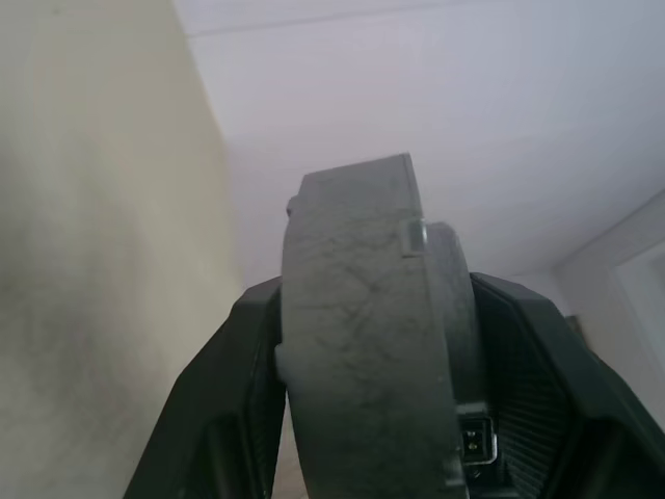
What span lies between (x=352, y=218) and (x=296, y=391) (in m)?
0.034

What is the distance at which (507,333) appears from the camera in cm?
7.3

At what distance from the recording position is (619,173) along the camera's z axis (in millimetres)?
934

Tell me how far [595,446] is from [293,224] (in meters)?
0.065

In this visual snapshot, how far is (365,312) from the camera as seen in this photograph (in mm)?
72

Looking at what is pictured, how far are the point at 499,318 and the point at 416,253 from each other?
0.020m

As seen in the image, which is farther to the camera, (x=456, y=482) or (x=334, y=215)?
(x=334, y=215)

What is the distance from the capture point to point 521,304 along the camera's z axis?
2.87 inches

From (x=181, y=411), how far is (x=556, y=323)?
2.48 inches

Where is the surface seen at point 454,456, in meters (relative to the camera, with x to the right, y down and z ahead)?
(0.019, 0.032, 0.063)

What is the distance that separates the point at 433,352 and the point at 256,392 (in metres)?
0.029

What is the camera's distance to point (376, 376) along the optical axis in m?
0.067

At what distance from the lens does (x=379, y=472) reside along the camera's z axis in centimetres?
6.6

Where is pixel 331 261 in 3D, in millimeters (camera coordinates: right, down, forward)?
(0, 2, 77)

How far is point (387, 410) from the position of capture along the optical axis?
6.6cm

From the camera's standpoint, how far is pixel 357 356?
69 millimetres

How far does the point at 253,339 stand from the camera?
0.069m

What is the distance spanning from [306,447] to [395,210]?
4.5cm

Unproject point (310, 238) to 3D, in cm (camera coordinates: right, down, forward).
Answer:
(-0.5, -0.3, 8.2)
